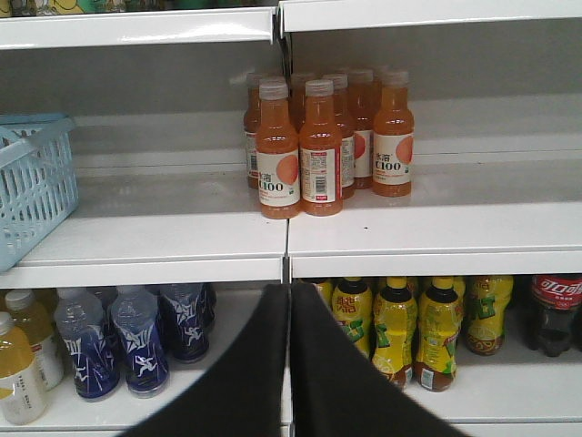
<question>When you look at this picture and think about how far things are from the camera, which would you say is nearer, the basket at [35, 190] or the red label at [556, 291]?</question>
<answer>The basket</answer>
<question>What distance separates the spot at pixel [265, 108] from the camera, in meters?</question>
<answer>0.640 m</answer>
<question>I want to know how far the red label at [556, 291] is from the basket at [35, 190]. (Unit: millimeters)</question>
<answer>821 mm</answer>
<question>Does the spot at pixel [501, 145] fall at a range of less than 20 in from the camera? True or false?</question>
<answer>False</answer>
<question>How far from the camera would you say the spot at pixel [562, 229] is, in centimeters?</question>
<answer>62.7 cm</answer>
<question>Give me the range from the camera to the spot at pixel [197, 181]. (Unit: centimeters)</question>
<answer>86.1 cm</answer>
